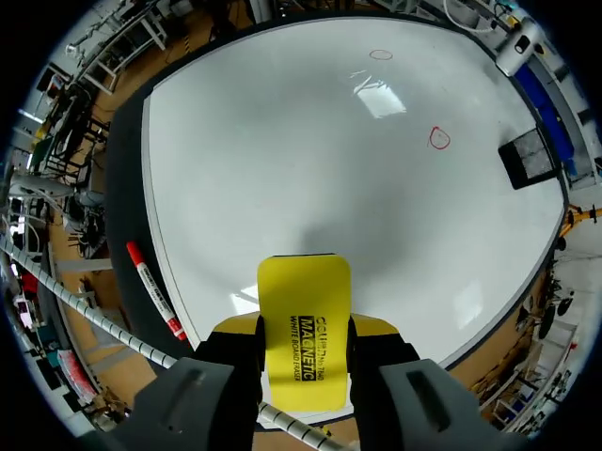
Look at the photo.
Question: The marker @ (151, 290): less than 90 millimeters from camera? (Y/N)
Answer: N

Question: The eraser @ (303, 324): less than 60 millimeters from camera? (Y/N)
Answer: N

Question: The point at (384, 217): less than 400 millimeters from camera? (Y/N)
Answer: Y

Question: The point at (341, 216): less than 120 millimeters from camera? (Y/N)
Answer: N

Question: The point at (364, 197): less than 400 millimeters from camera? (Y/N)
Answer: Y

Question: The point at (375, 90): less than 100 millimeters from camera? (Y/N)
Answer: N

